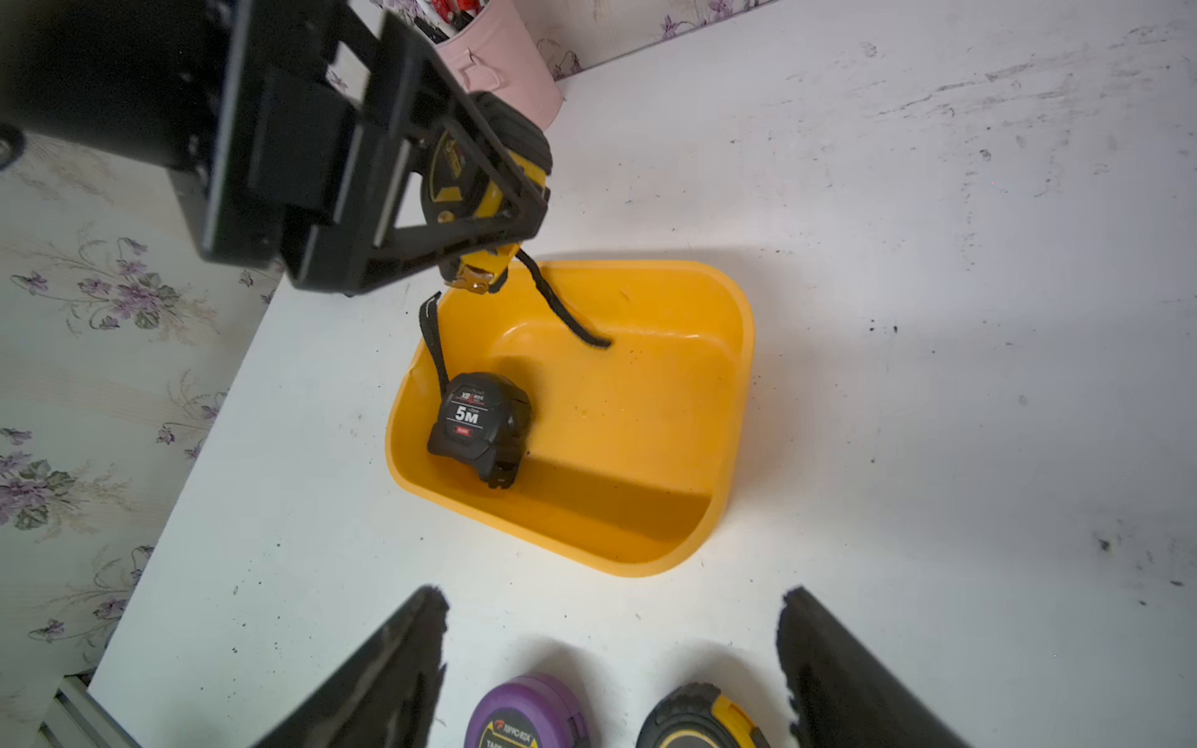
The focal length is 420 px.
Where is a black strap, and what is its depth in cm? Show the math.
Pixel: (563, 311)
Opposite edges: (529, 272), (603, 348)
Span in pixels = √((603 - 529)² + (348 - 272)²) = 106 px
True span ≈ 7.6 cm
Distance = focal length × true span / span in pixels = 420 × 7.6 / 106 = 30.1 cm
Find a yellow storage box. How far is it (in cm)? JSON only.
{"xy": [649, 419], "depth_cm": 28.7}
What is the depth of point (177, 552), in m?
0.472
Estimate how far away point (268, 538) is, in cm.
41.5
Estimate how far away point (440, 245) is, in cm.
15.4
